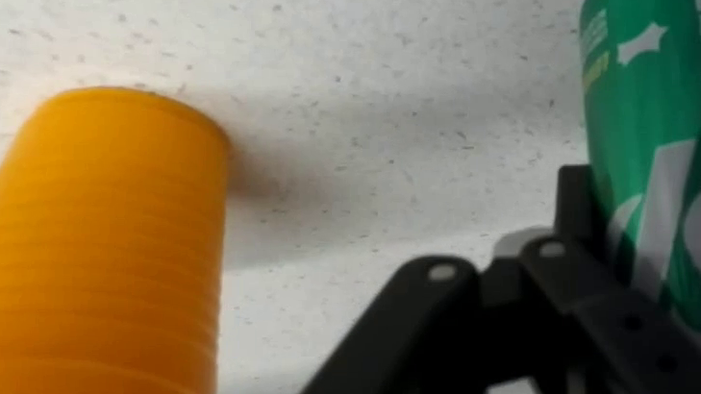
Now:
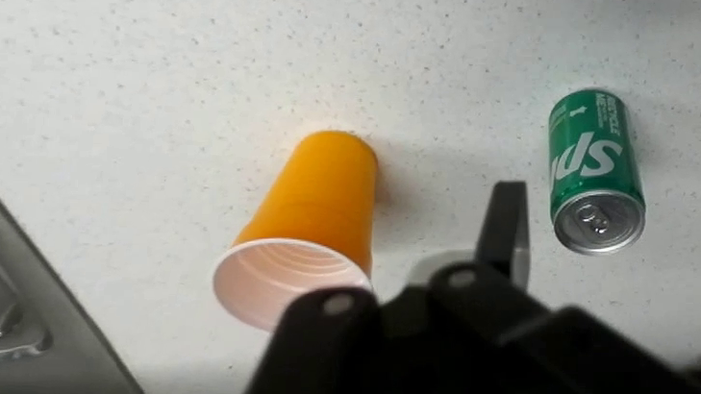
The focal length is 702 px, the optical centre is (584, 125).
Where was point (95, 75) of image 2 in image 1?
out of view
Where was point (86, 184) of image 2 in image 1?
out of view
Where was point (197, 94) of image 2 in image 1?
out of view
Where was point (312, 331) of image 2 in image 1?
on the gripper
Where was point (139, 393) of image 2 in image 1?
out of view
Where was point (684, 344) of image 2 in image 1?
out of view
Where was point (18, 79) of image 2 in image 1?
out of view
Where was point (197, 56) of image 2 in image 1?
out of view
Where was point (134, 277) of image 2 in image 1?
out of view
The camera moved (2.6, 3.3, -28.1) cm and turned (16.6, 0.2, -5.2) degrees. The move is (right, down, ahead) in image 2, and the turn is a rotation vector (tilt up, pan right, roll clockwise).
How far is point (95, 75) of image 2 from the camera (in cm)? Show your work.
Match in image 1: out of view, so can't triangulate
Depth ≈ 44.9 cm
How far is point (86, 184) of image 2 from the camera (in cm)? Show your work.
Match in image 1: out of view, so can't triangulate
Depth ≈ 50.4 cm
